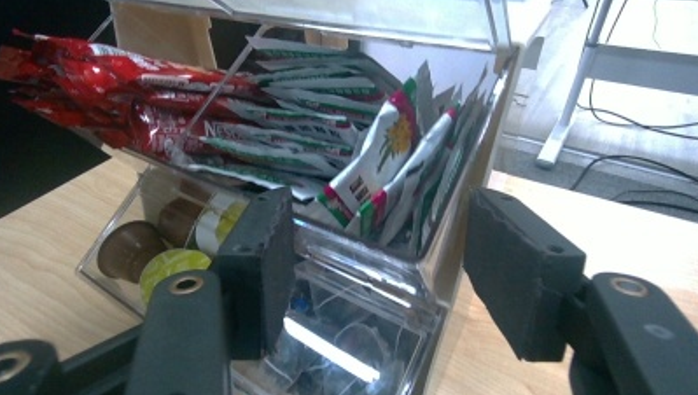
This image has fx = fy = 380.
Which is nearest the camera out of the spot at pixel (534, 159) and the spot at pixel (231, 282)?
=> The spot at pixel (231, 282) is closer to the camera.
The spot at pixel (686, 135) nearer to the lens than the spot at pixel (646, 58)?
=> No.
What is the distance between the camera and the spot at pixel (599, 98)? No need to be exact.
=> Somewhere near 2.0 m.
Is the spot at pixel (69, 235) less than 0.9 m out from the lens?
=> Yes.
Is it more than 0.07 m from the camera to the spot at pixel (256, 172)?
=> Yes.
